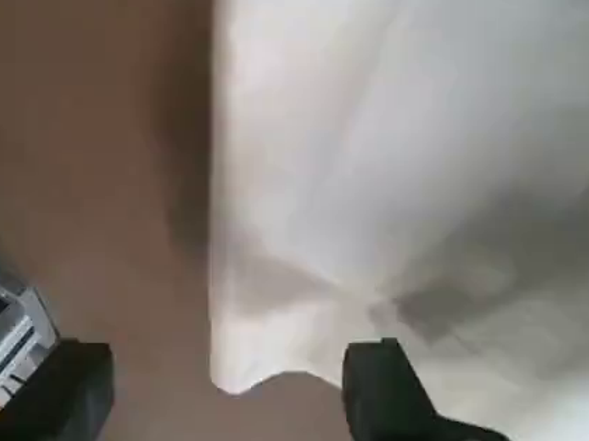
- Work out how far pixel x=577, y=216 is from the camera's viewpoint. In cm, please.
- It's roughly 11.1 cm from the lens.
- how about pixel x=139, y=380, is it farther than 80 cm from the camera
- no
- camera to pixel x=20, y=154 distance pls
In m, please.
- The depth is 0.203 m.
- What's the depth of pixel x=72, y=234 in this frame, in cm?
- Looks like 23.8 cm.
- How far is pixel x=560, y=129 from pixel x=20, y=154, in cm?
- Roughly 18.6 cm in a straight line.
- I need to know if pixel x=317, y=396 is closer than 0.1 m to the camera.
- no
